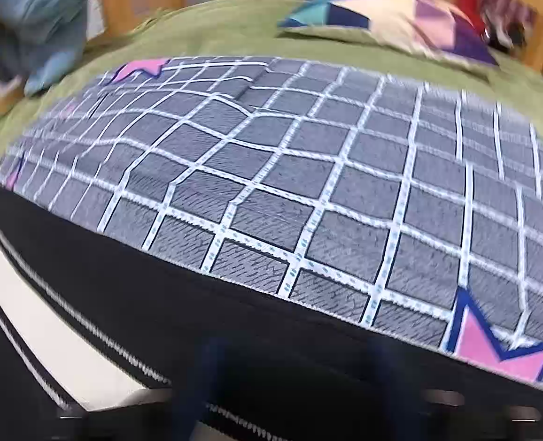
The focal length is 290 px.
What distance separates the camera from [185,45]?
0.454 m

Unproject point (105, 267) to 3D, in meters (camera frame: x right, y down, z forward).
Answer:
(-0.087, 0.021, 0.132)

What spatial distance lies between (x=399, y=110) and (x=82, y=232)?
0.266 m

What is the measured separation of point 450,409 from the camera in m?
0.055

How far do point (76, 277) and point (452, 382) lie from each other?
0.623ft

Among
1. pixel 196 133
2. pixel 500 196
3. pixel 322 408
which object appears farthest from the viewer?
pixel 196 133

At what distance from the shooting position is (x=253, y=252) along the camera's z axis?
0.461 ft

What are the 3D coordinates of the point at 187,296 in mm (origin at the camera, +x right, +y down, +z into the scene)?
(-37, 32, 120)

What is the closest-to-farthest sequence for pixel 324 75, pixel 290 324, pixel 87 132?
pixel 290 324
pixel 87 132
pixel 324 75

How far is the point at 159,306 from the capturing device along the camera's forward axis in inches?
4.61

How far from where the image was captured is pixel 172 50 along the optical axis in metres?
0.444

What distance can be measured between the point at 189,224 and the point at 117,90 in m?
0.304

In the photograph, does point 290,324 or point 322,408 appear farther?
point 290,324

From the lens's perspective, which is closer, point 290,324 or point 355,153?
point 290,324

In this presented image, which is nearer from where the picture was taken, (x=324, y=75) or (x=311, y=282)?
(x=311, y=282)

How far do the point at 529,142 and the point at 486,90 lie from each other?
18.1 centimetres

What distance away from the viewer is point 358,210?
150 mm

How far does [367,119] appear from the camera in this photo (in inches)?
8.79

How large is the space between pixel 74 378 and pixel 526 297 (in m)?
0.235

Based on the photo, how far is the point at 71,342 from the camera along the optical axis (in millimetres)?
107

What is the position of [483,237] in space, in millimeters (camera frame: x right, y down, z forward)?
(119, 5, 133)

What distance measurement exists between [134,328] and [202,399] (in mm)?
54

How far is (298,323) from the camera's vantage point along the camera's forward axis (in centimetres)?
10.9
